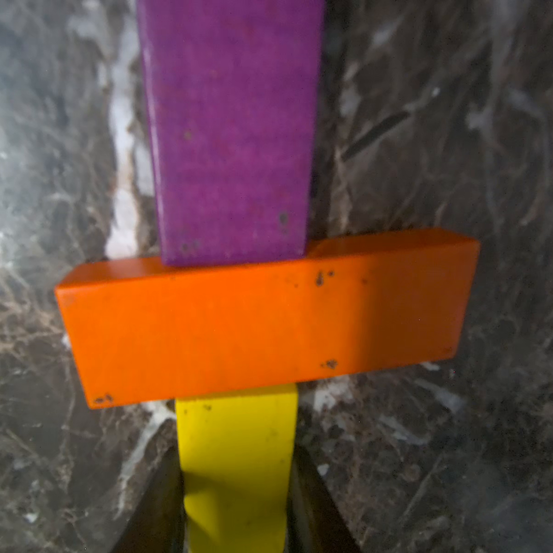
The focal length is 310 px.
Gripper needs to face the orange block located at (x=266, y=315). What's the shift across and up/down? Roughly is fine. Reply in plain English.
Just 0 in right and 2 in up.

How much space is there between your fingertips and the yellow block located at (x=235, y=440)? Roughly is fine. Reply in plain English.
Approximately 1 in.

How far away is the purple block located at (x=230, y=134) from the hand's fingertips? Roughly is fine. Reply in plain English.
I'd put it at 3 in.

